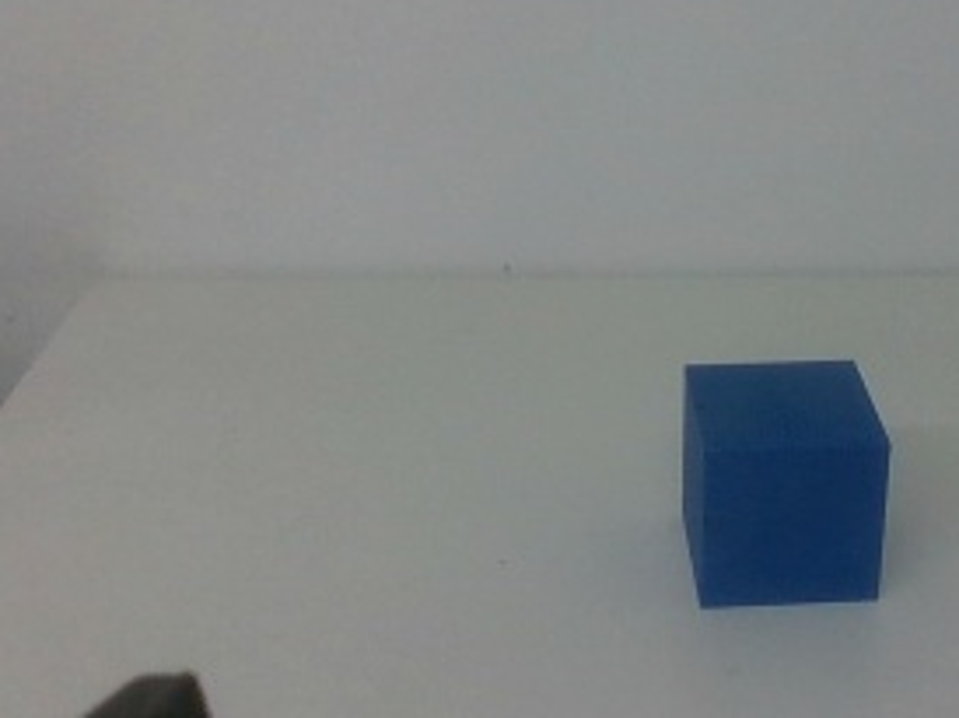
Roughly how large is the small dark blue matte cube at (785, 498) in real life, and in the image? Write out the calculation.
Actual size: about 6.6 cm
Opposite edges: (785, 366), (785, 600)
Size in the image = 600 - 366 = 234 px
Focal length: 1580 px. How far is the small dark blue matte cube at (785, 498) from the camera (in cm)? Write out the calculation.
Distance from the camera = focal length * actual size / size in the image = 1580 * 6.6 / 234 = 44.6 cm
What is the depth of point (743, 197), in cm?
63.7
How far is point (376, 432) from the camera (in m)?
0.532
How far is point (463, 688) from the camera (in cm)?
40.6
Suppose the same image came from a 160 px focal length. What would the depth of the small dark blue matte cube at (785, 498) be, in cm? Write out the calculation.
Distance from the camera = focal length * actual size / size in the image = 160 * 6.6 / 234 = 4.5 cm
